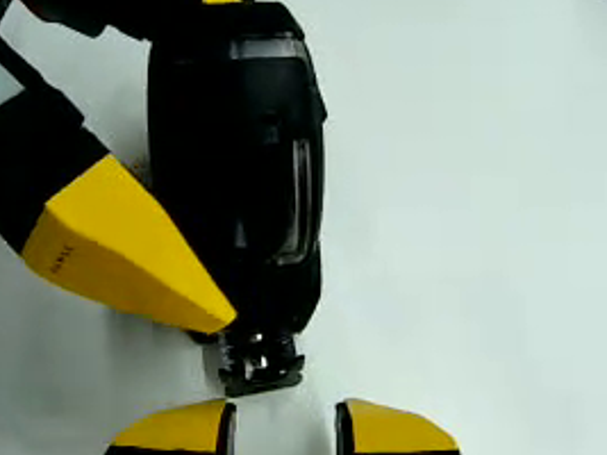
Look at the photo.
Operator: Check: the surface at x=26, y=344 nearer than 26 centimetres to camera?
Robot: yep
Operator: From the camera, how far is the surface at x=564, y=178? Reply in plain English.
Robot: It's 20.8 centimetres away.
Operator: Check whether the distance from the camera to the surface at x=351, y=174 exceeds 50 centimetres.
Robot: nope
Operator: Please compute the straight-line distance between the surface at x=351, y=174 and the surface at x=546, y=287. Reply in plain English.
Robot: roughly 9.6 centimetres
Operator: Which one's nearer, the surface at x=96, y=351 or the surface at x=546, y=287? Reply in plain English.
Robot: The closer one is the surface at x=96, y=351.
